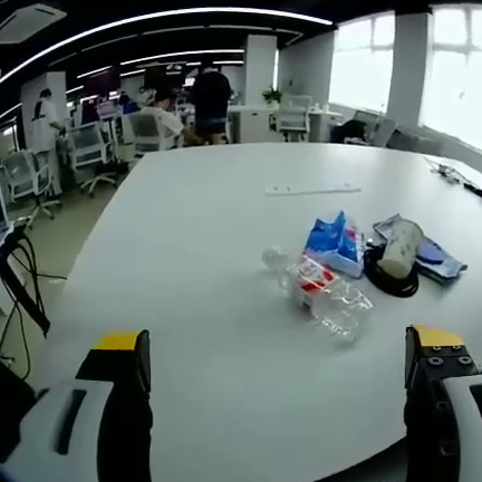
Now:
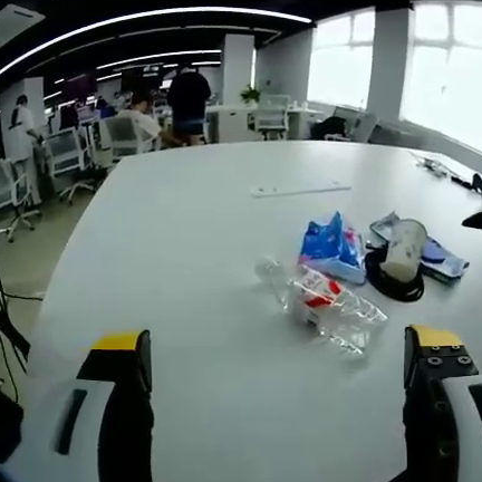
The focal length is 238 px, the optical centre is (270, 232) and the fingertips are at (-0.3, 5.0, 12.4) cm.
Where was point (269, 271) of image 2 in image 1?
[272, 259]
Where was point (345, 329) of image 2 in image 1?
[336, 314]
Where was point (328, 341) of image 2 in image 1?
[320, 324]
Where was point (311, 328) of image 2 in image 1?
[306, 311]
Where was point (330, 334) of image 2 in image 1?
[323, 317]
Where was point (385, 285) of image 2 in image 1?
[380, 280]
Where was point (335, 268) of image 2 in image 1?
[334, 261]
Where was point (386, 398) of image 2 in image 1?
[373, 381]
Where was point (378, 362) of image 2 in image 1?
[367, 346]
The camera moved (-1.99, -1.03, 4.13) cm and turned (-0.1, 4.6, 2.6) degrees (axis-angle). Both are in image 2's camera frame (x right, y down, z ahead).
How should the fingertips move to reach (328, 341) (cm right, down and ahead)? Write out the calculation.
In image 1: (320, 324)
Lens distortion: noticeable, but triangulation still works here
Corrected for the turn = (320, 324) rotated by (0.1, -4.6, -2.6) degrees = (304, 320)
Parallax in x = 304 - 328 = -24 px
Pixels from centre = 304 - 270 = 34 px
Depth = (focal length * move right - pixels from centre * move ahead) / parallax = (238 * (-1.99) - 34 * 4.13) / (-24) = (-473.62 - 140.42) / (-24) = -614.04 / (-24) = 25.6 cm
Right of the camera ~ 6.9 cm
Down from the camera ~ 13.1 cm
From the fingertips = (right, down, depth) - fingertips = (6.9, 13.1, 25.6) - (-0.3, 5.0, 12.4) = (7.2, 8.1, 13.2) cm
Between the fingers? no
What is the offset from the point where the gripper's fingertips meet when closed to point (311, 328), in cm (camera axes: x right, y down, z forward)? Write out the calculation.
In image 1: (306, 311)
Lens distortion: small
Corrected for the turn = (306, 311) rotated by (0.1, -4.6, -2.6) degrees = (290, 309)
Parallax in x = 290 - 311 = -21 px
Pixels from centre = 290 - 270 = 20 px
Depth = (focal length * move right - pixels from centre * move ahead) / parallax = (238 * (-1.99) - 20 * 4.13) / (-21) = (-473.62 - 82.6) / (-21) = -556.22 / (-21) = 26.5 cm
Right of the camera ~ 5.0 cm
Down from the camera ~ 11.6 cm
From the fingertips = (right, down, depth) - fingertips = (5.0, 11.6, 26.5) - (-0.3, 5.0, 12.4) = (5.3, 6.6, 14.1) cm
Between the fingers? no
